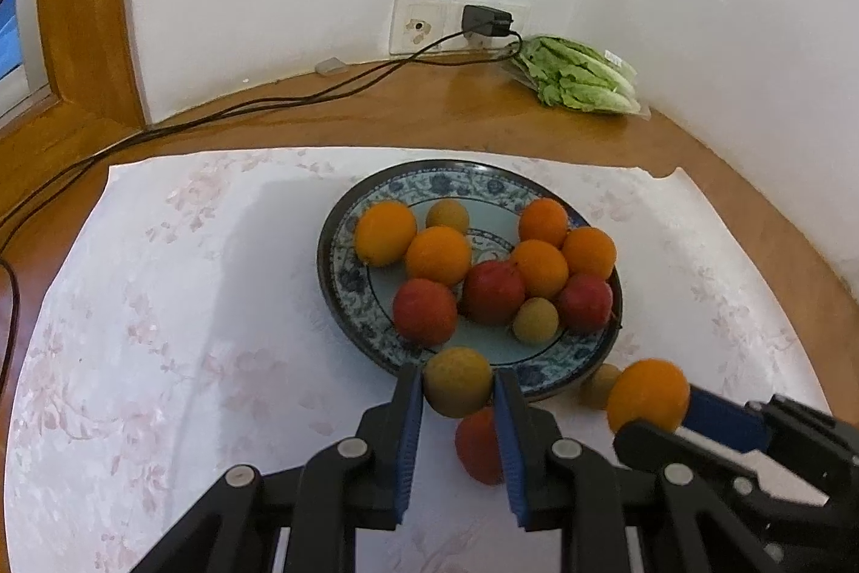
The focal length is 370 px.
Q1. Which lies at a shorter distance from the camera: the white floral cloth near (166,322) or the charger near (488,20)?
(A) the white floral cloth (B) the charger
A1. A

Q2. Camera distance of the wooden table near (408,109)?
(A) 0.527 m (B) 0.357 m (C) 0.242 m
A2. B

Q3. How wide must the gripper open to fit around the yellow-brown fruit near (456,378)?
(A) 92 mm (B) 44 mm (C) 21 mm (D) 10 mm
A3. C

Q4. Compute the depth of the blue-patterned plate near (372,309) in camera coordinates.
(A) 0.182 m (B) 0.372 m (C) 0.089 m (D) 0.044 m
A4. A

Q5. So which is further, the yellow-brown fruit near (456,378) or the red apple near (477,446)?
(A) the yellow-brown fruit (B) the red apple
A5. B

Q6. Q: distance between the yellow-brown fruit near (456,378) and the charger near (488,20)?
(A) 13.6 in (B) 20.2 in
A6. B

